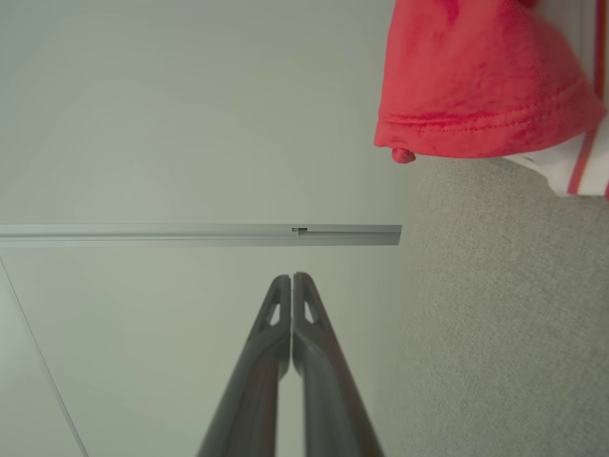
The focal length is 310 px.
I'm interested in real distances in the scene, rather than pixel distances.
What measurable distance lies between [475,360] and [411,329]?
0.405 ft

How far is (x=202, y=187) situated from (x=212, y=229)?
0.10m

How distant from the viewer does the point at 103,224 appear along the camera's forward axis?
70.4cm

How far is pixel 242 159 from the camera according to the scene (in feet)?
2.21

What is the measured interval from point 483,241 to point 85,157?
0.75m

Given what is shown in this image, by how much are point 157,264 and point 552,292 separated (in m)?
0.77

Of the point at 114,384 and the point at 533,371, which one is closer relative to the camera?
the point at 533,371

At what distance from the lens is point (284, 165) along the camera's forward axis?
2.231 ft

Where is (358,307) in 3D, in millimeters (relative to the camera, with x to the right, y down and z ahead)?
(139, 208, 818)

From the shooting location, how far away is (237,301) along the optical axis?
0.80 meters

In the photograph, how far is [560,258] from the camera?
0.16 metres

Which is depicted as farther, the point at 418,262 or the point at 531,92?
the point at 418,262

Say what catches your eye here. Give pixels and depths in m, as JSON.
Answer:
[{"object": "jersey", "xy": [491, 88], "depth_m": 0.128}]

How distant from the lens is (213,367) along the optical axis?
2.860 feet

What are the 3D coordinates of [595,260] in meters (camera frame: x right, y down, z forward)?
(0.129, 0.014, 0.142)

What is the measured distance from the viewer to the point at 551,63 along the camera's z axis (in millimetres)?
114

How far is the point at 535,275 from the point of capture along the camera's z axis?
17.4 centimetres
